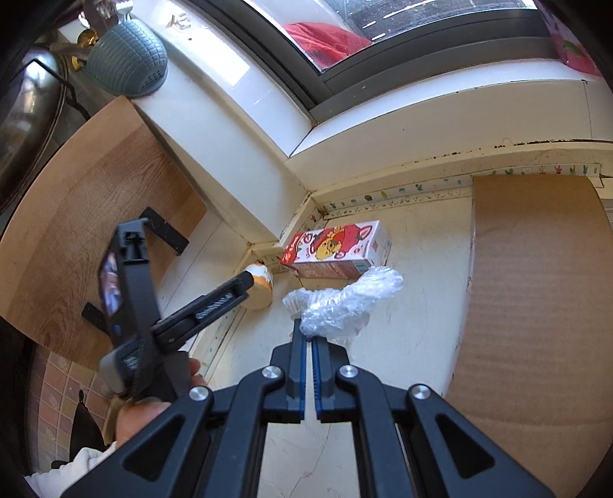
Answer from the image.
What depth would a depth sensor at the camera report for the spot at x=307, y=106? Reply in plain English.
The z-distance from the camera to the spot at x=307, y=106 is 0.367m.
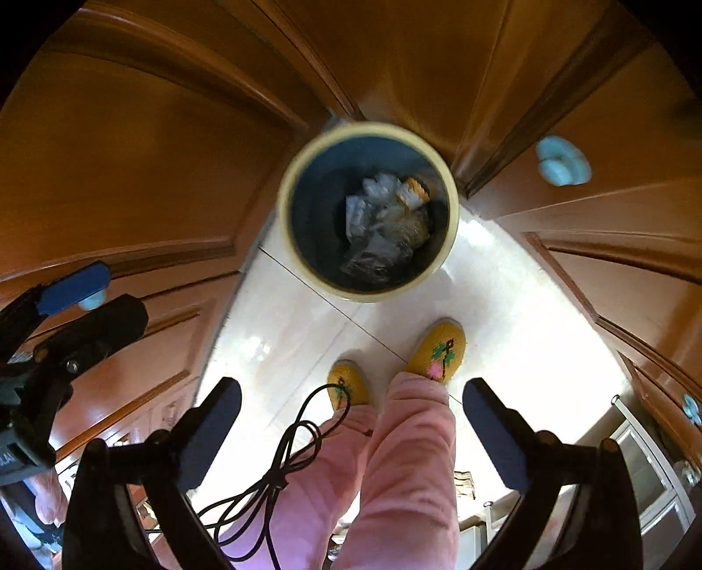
What depth would a depth sensor at the camera report for the spot at x=472, y=238? Reply in plain English.
The z-distance from the camera to the spot at x=472, y=238 is 0.480m.
